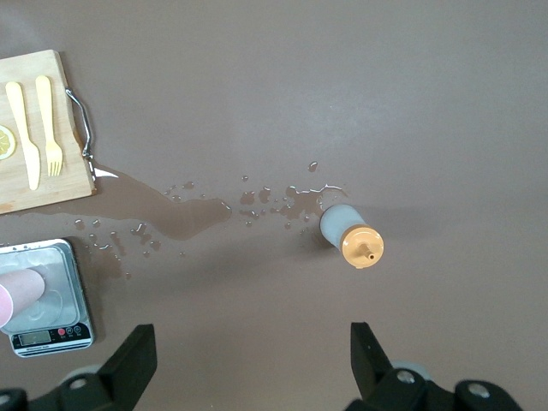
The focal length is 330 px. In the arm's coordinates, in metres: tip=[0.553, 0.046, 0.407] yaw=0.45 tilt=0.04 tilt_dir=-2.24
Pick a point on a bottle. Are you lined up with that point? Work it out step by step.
Bottle: pixel (350, 234)
Going straight down, the gripper lands at: (276, 209)
Offset right in the image: about 0.099 m
Offset up in the image: about -0.010 m
Image right, in the arm's axes = (cos(yaw), sin(yaw)) = (cos(0.45), sin(0.45)) = (0.900, 0.435)
Image up, in the arm's axes = (-sin(yaw), cos(yaw)) = (-0.435, 0.900)
Move = offset right * image right + offset up * image up = 0.099 * (0.900, 0.435) + (-0.010) * (-0.435, 0.900) = (0.093, 0.034) m
New position = tip + move = (0.553, 0.046) + (0.093, 0.034) = (0.646, 0.080) m
Distance to move = sqrt(0.093^2 + 0.034^2) = 0.099 m
Lined up (within 0.02 m)? 0.099 >= 0.02, so no
